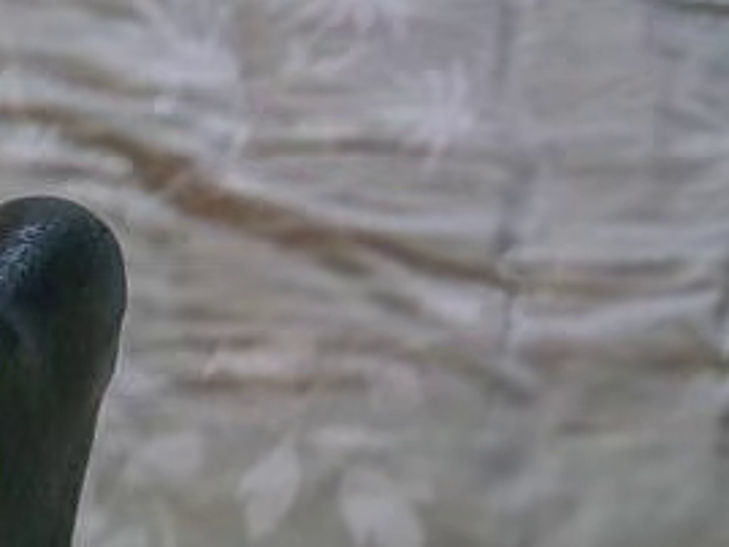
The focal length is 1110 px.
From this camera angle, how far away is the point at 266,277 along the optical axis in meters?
0.46

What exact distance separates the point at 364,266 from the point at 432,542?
0.12m

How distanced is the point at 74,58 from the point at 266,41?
93 millimetres

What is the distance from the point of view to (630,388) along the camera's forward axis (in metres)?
0.44

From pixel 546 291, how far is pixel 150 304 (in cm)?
16.3

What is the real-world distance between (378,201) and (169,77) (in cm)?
12.3

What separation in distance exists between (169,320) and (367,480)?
10.3 centimetres

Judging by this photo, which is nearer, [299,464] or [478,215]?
[299,464]

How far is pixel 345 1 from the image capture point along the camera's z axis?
569 millimetres

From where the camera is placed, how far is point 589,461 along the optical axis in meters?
0.42

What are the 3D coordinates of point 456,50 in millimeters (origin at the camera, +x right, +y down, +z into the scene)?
(47, -115, 554)

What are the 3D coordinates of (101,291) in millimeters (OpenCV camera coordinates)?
(-24, 1, 100)

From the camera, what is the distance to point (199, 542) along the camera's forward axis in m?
0.39

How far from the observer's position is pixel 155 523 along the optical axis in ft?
1.27

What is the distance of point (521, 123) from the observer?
0.53m

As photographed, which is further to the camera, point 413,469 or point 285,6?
point 285,6

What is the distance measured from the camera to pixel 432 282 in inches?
18.17

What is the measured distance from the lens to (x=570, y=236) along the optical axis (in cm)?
48.4

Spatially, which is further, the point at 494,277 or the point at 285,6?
the point at 285,6

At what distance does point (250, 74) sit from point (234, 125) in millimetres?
37

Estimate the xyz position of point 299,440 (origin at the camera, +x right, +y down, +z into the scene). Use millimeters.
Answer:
(-24, 61, 412)
